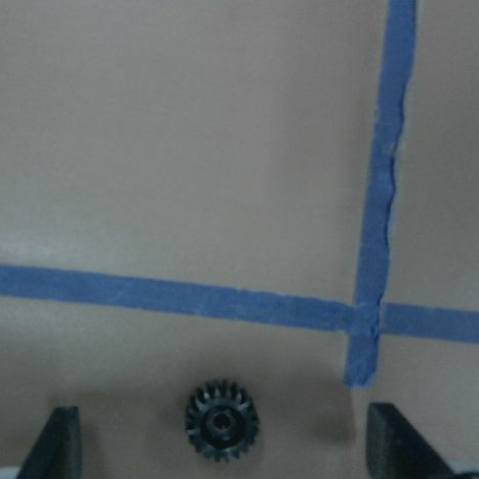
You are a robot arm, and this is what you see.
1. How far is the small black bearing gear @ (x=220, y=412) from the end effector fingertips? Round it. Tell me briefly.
The distance separating the small black bearing gear @ (x=220, y=412) from the fingertips is 2 cm.
